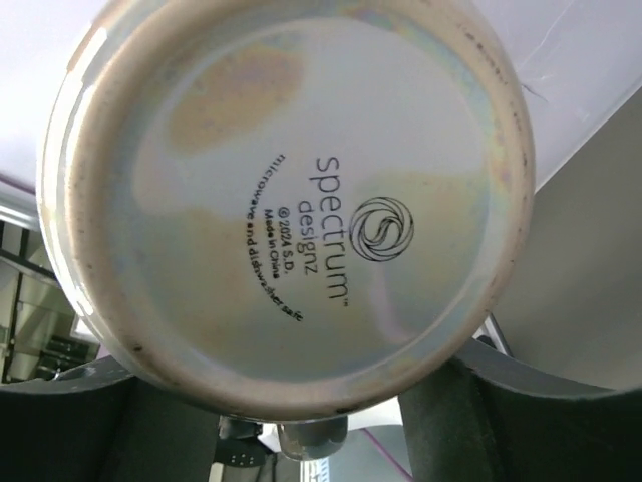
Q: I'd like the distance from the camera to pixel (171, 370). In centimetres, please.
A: Close to 6.4 cm.
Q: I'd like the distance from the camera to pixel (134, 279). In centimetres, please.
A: Estimated at 6.1 cm.
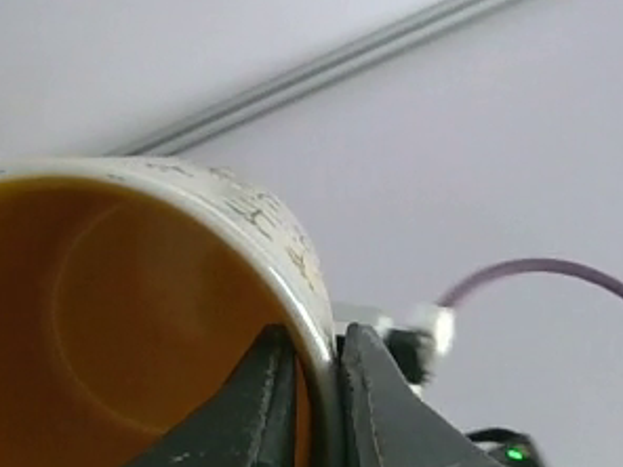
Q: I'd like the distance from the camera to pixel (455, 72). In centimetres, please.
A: Close to 100.2 cm.
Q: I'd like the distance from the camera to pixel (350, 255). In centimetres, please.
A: Estimated at 98.4 cm.
